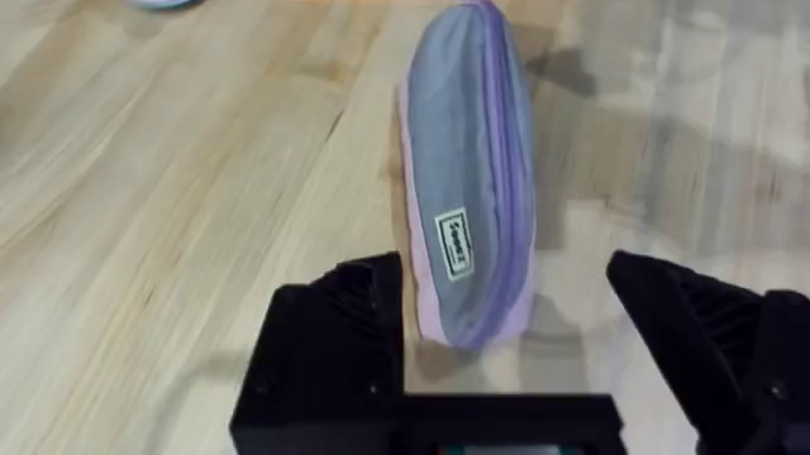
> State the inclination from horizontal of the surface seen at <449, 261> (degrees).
61 degrees.
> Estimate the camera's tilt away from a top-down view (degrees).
20 degrees.
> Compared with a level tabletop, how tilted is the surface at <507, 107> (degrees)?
27 degrees.
